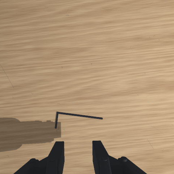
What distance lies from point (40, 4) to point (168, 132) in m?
0.29

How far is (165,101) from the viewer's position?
8.75 inches

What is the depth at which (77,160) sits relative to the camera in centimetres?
21.7

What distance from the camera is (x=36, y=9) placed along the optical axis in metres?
0.21

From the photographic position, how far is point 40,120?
212 millimetres

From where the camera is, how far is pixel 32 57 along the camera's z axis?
8.20 inches

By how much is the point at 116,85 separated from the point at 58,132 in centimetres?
12.2

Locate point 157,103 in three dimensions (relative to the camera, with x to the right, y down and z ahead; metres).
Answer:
(0.114, 0.026, 0.222)

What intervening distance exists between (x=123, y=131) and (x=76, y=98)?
9.5 centimetres

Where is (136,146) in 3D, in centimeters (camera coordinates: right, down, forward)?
(8.0, 9.8, 22.2)

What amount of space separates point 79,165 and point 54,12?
254mm

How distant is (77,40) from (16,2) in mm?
116

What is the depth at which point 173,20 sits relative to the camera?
219mm

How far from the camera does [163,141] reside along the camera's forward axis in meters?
0.22

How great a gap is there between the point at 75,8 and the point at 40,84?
0.446ft

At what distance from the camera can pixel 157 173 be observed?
0.23 metres

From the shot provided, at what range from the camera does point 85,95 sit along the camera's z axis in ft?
0.70

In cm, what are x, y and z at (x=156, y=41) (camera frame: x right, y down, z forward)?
(11.0, -7.2, 21.8)
